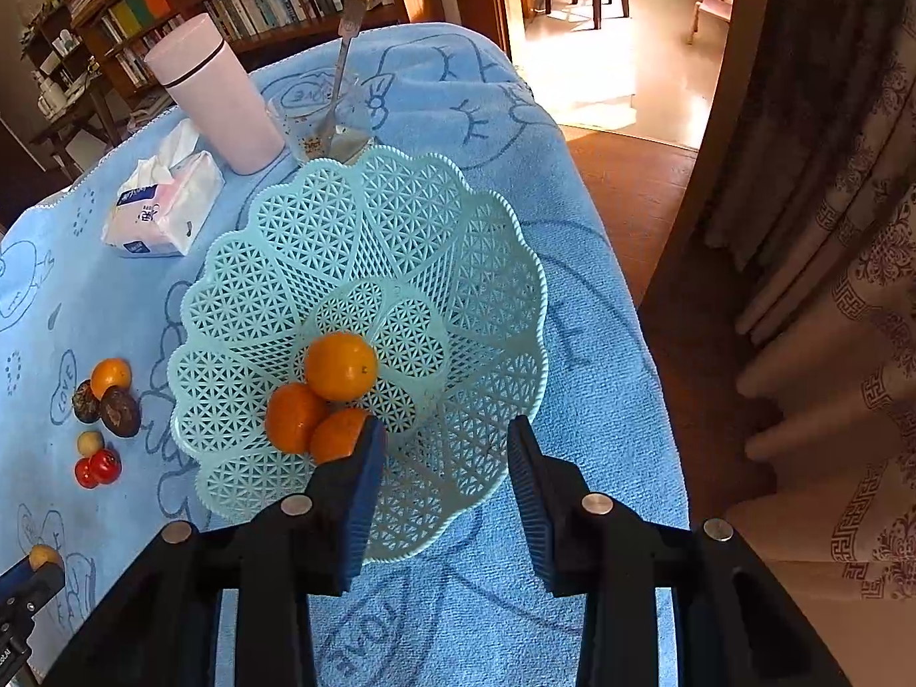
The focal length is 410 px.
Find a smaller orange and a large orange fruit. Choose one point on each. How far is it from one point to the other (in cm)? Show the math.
Smaller orange: pixel (334, 437), depth ≈ 18.3 cm
Large orange fruit: pixel (341, 362), depth ≈ 19.5 cm
Offset across the image ≈ 3.5 cm
Depth offset = 19.5 - 18.3 = 1.2 cm
Straight-line distance = √(offset across the image² + depth offset²) = √(3.5² + 1.2²) = 3.7 cm
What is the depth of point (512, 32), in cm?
108.5
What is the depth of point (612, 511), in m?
0.074
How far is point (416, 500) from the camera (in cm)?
16.9
